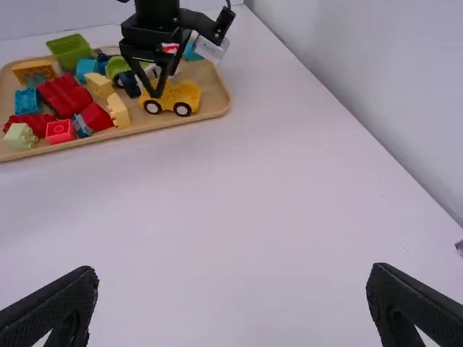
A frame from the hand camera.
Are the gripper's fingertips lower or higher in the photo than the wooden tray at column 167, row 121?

The gripper's fingertips are lower in the photo.

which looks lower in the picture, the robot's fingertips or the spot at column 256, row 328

In the picture, the spot at column 256, row 328 appears lower than the robot's fingertips.

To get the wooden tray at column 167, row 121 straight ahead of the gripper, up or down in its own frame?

Shift down.

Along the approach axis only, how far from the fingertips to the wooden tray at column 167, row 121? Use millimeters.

The wooden tray at column 167, row 121 is 363 mm ahead.

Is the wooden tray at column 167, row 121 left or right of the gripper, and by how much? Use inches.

Looks like 4.1 in to the left.

